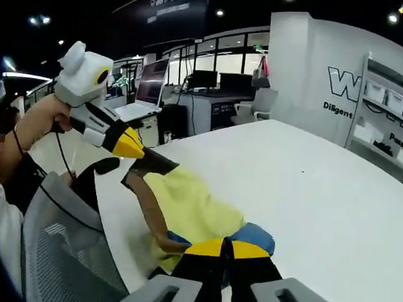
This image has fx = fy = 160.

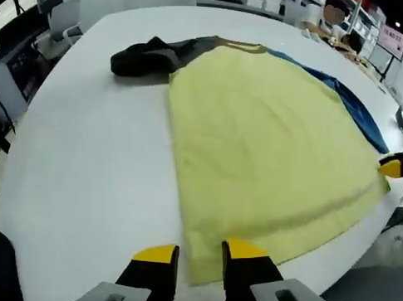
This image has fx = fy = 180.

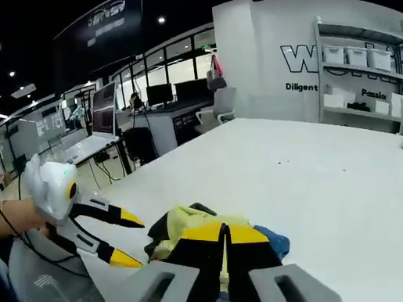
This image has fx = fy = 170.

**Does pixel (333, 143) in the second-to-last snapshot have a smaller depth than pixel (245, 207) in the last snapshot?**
yes

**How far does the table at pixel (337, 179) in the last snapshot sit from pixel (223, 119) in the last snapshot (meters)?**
1.89

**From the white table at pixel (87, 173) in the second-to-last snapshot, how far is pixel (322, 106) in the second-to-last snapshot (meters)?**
0.37

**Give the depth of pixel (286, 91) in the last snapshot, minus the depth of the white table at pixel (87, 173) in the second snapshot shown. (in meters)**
2.13

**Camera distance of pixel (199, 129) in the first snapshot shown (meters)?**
2.51

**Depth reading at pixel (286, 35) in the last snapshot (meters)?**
1.90

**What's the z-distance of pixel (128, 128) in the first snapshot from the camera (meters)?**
0.22

